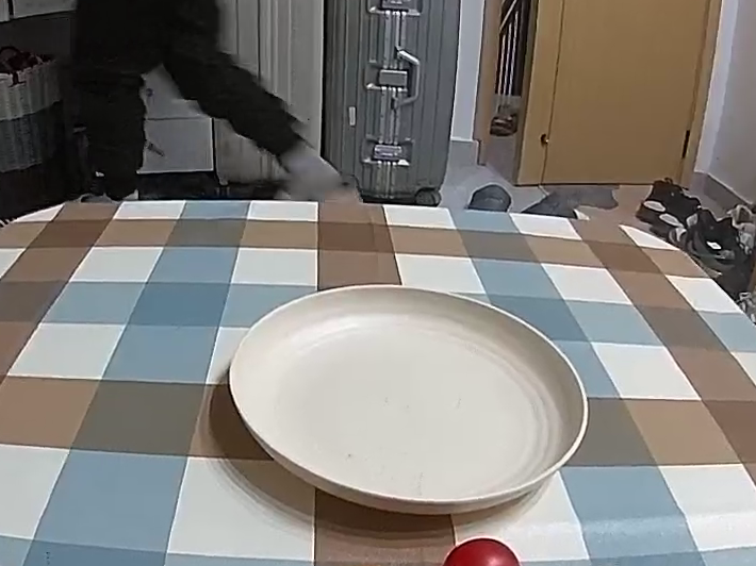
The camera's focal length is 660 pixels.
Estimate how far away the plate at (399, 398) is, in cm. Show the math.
True size ≈ 19.6 cm
Edges: (230, 374), (584, 425)
Apparent size = √((584 − 230)² + (425 − 374)²) = 358 px
Depth = focal length × true size ÷ apparent size = 660 × 19.6 ÷ 358 = 36.1 cm
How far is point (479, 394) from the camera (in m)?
0.380
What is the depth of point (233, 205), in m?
0.631
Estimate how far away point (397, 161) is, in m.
1.735
